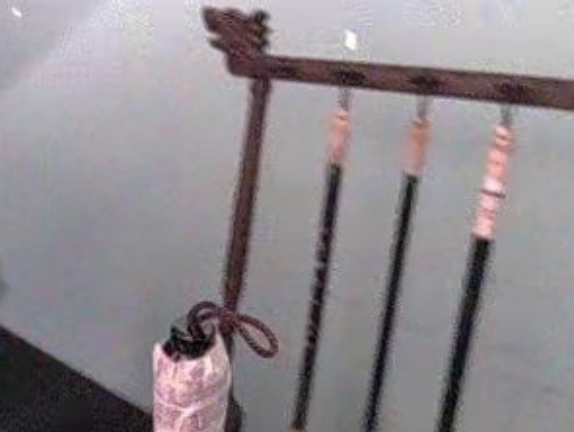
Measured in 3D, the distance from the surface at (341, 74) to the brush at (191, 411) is 30.9 centimeters.
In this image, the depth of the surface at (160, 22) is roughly 67.7 centimeters.
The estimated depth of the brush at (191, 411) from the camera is 12.9 centimeters.
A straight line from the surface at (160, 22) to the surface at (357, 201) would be 25.2 centimeters long.
